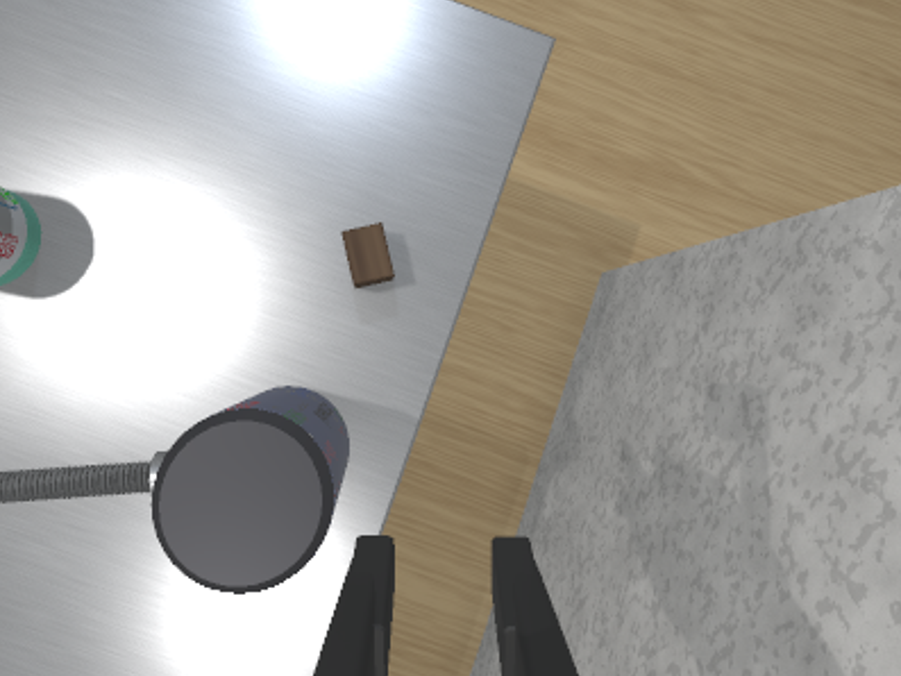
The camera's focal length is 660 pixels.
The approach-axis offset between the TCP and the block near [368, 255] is 19.7 centimeters.
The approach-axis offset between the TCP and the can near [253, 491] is 7.5 centimeters.
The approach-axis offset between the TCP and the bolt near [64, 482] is 15.8 centimeters.
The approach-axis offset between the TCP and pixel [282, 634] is 15.4 centimeters.
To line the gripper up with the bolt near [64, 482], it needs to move 18.8 centimeters left.
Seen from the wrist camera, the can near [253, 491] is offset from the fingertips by 6.7 centimeters left.
